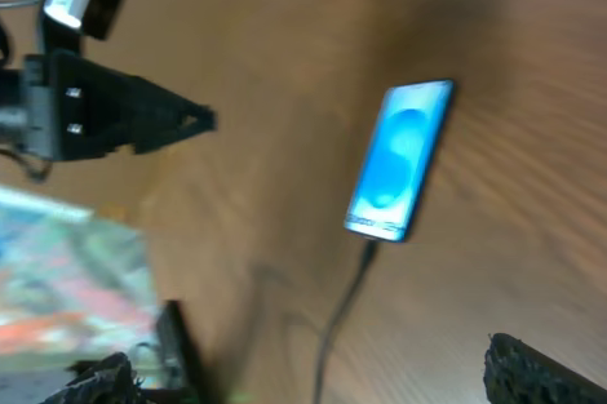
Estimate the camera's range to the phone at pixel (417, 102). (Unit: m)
0.396 m.
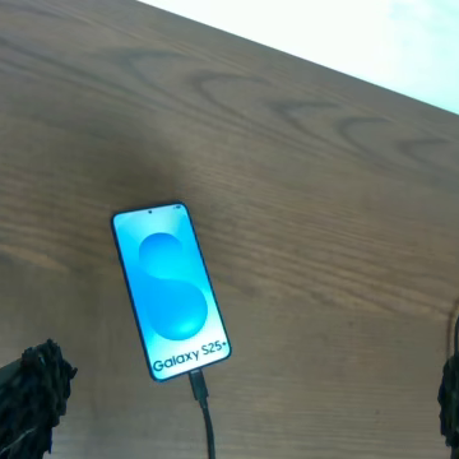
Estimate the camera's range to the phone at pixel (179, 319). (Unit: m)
0.368 m.
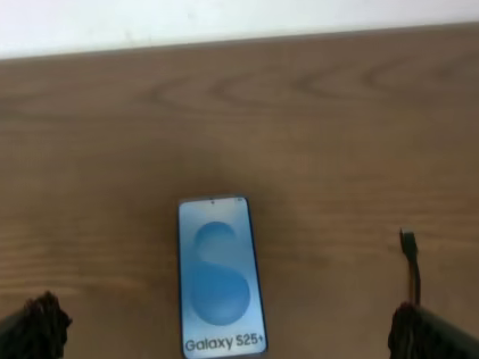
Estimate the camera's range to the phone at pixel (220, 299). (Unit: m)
0.337 m.
